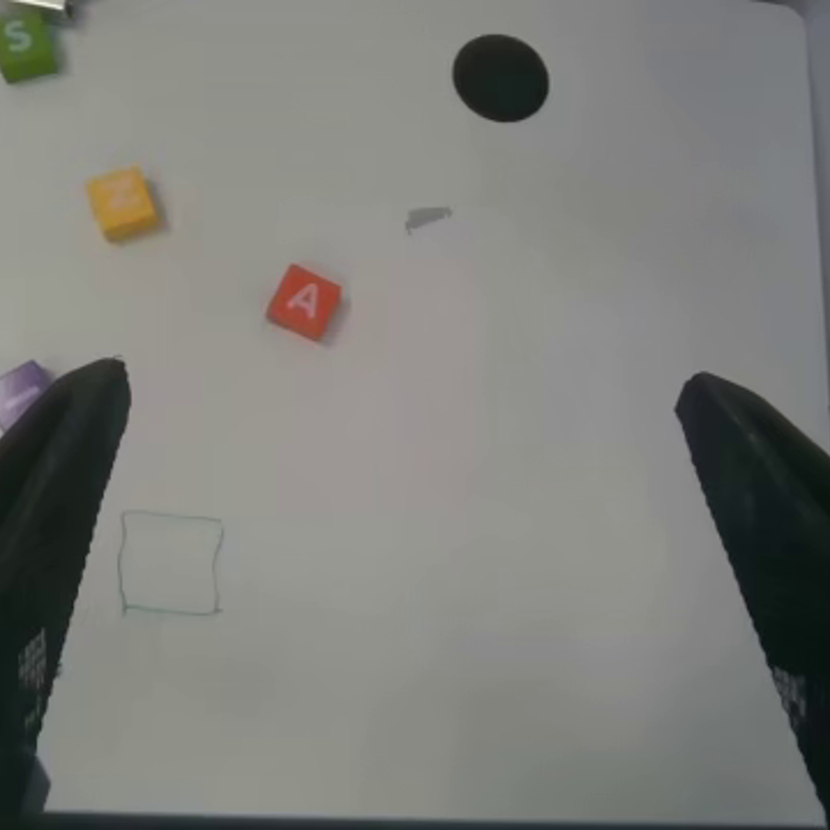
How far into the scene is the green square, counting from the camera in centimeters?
40.0
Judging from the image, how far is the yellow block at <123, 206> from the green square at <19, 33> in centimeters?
11.4
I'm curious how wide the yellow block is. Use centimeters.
2.9
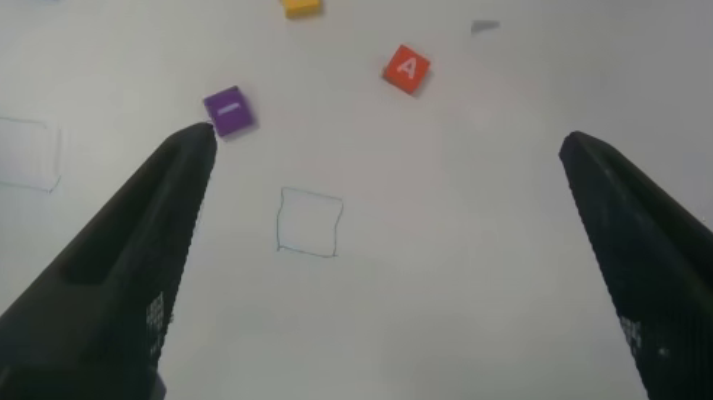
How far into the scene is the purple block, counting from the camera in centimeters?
36.6
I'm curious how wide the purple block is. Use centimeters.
2.9
